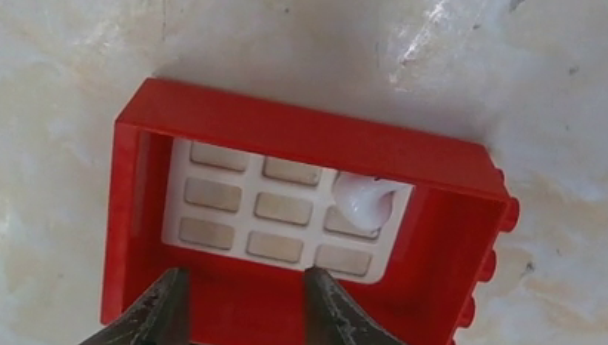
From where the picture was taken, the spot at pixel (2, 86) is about 7.1 inches away.
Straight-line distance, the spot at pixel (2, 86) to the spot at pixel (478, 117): 5.4 inches.
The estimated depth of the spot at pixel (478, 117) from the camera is 7.1 inches.
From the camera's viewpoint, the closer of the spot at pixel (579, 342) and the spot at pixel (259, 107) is the spot at pixel (259, 107).
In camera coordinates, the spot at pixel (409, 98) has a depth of 7.1 inches.
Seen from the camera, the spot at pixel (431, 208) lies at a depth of 7.4 inches.
